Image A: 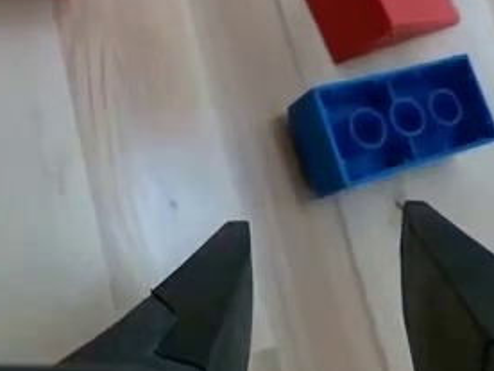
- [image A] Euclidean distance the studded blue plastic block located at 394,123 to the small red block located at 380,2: 4 cm
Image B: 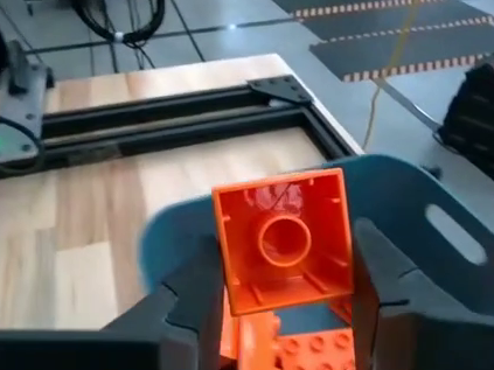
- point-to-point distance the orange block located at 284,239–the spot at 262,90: 37 cm
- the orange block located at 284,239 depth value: 10 cm
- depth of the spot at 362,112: 202 cm
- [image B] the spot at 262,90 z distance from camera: 45 cm
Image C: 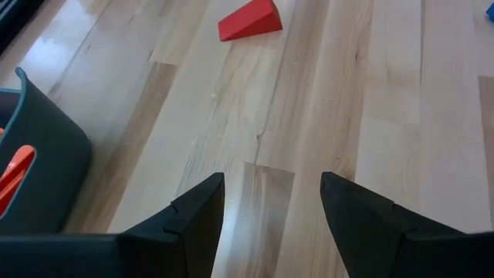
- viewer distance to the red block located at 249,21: 25 cm
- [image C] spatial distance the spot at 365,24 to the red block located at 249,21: 11 cm
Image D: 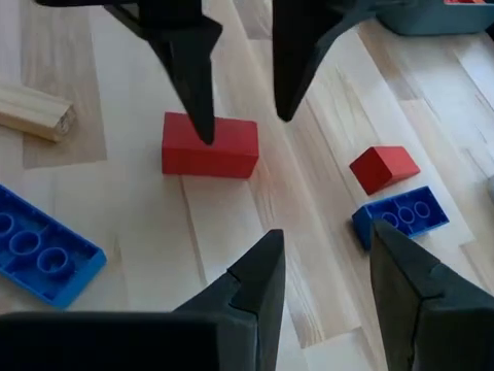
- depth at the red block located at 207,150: 21 cm
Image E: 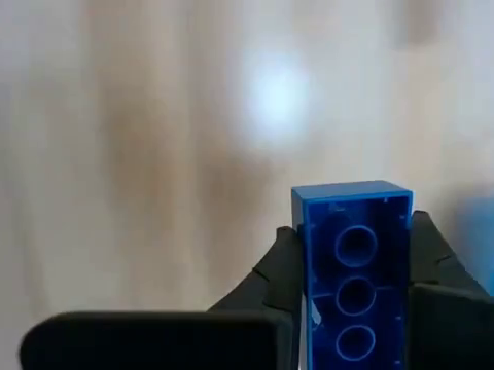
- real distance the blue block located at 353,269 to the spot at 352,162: 12 cm
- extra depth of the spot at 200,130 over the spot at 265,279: 12 cm
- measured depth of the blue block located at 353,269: 9 cm
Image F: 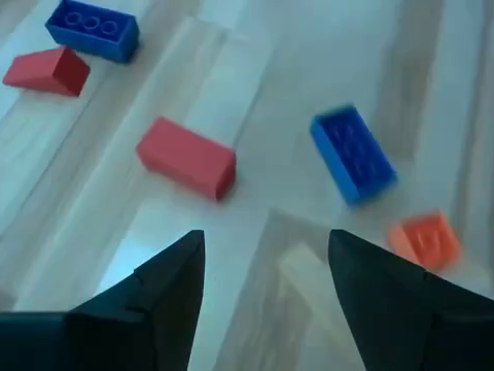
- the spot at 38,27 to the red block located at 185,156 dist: 20 cm
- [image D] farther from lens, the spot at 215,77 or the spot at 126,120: The spot at 215,77
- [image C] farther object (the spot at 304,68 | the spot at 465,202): The spot at 304,68
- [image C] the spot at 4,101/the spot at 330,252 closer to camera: The spot at 330,252
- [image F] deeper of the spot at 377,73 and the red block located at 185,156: The spot at 377,73
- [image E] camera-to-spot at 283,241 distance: 9 cm
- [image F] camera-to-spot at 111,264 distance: 22 cm
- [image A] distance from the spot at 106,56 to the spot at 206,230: 6 cm
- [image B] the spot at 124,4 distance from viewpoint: 264 cm
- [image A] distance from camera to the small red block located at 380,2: 19 cm
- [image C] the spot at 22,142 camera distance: 15 cm
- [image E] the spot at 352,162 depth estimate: 20 cm
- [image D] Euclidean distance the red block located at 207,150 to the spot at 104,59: 13 cm
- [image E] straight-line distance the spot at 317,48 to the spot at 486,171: 14 cm
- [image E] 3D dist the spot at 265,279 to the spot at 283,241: 2 cm
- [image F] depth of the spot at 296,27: 30 cm
